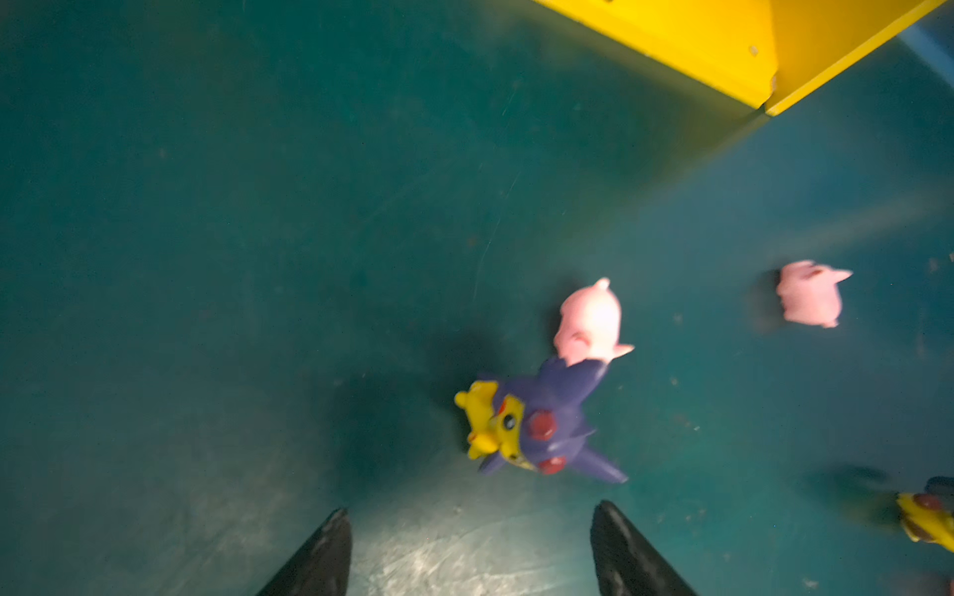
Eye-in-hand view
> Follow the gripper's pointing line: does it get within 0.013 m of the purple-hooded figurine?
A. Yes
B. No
B.
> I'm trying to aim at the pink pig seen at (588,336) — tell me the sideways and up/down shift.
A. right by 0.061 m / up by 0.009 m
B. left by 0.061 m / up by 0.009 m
A.
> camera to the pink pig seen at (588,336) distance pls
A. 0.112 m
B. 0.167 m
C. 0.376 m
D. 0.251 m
B.
